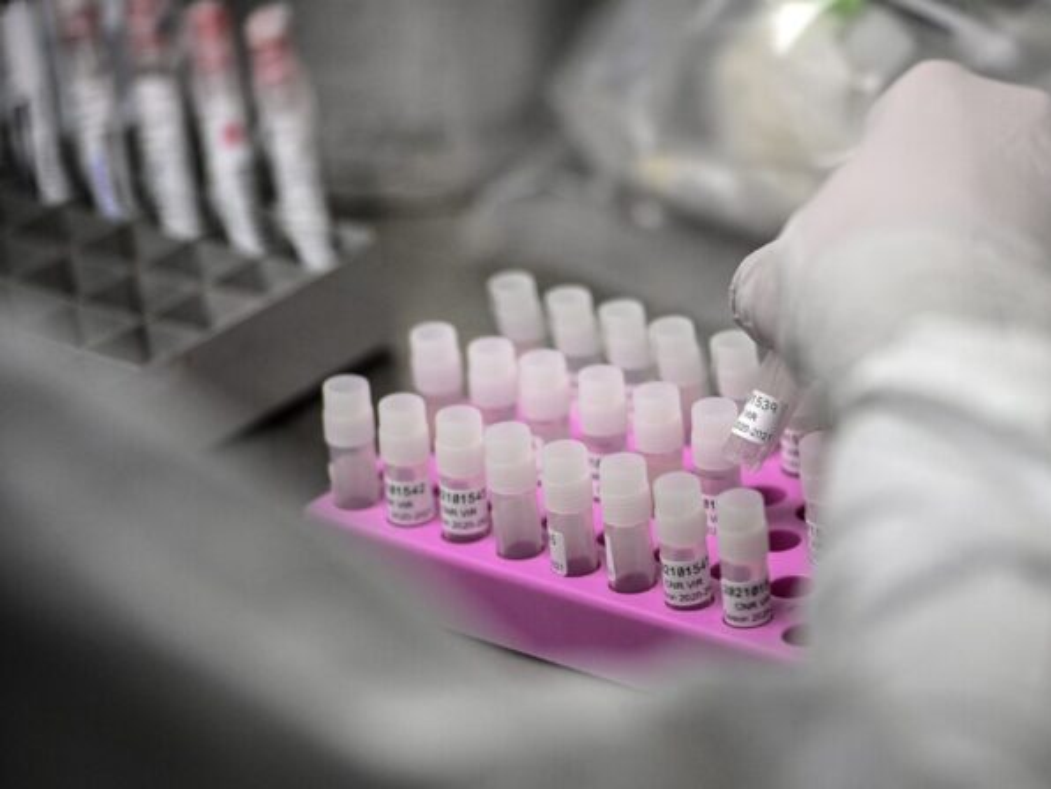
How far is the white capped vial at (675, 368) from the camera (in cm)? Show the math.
Endpoints: (655, 318), (687, 435)
Actual size ≈ 3.4 cm
Apparent size = √((687 - 655)² + (435 - 318)²) = 121 px
Focal length ≈ 3960 px
Depth = focal length · actual size / apparent size = 3960 · 3.4 / 121 = 111.3 cm
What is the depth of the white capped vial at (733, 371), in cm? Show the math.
Endpoints: (725, 330), (742, 404)
Actual size ≈ 2.1 cm
Apparent size = √((742 - 725)² + (404 - 330)²) = 76 px
Depth = focal length · actual size / apparent size = 3960 · 2.1 / 76 = 109.4 cm
